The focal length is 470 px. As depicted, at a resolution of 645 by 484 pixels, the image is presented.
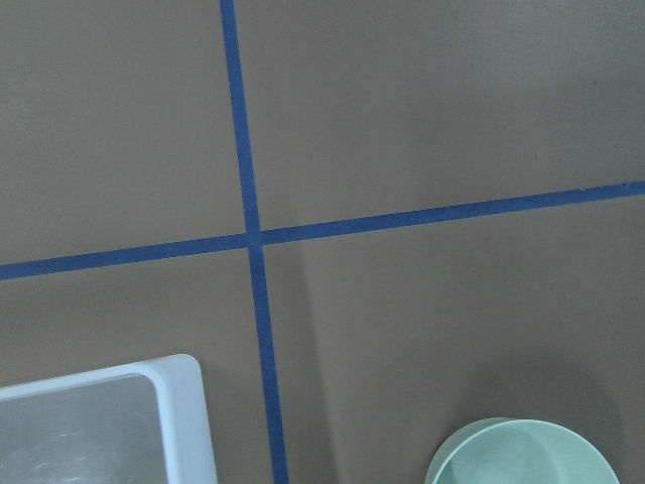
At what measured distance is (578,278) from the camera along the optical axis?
32.6 centimetres

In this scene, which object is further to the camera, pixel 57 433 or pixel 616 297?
pixel 616 297

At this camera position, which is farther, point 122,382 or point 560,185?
point 560,185

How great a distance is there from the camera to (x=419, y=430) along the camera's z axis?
313 mm

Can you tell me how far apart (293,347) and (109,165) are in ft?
0.58

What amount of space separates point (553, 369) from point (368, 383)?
0.418ft

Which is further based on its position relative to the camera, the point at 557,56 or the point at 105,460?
the point at 557,56

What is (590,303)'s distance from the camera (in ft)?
1.07

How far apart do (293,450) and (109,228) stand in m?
0.19

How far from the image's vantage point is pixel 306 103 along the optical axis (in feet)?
1.09

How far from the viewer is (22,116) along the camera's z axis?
0.32 metres

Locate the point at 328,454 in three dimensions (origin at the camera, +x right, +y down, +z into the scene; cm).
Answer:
(0.3, 13.8, 31.0)

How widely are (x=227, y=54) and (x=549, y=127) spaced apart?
236 millimetres

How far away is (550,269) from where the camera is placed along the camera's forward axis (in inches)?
12.85

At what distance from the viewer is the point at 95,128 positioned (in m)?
0.33

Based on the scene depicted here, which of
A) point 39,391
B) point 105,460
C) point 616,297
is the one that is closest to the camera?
point 39,391

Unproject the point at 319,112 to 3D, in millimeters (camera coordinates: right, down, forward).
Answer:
(-2, -94, 332)

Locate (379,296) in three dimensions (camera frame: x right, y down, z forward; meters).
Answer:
(0.039, 0.036, 0.321)

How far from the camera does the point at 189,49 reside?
33.3cm

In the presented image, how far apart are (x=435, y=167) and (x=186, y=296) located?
0.636 ft

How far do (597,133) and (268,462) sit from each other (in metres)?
0.32

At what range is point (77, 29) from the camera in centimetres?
33.2

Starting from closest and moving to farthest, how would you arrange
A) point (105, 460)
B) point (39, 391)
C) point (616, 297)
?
1. point (39, 391)
2. point (105, 460)
3. point (616, 297)
